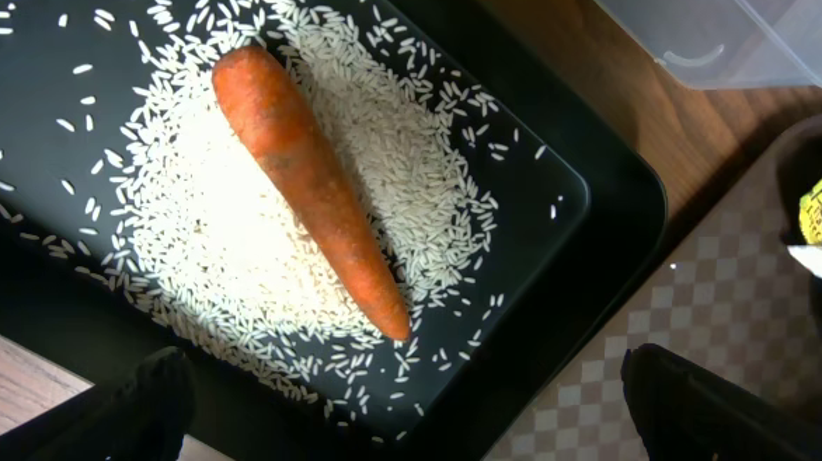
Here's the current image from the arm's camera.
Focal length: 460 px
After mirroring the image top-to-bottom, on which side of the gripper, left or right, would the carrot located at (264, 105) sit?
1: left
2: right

1: left

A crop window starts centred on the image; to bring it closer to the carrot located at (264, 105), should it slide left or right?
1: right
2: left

2: left

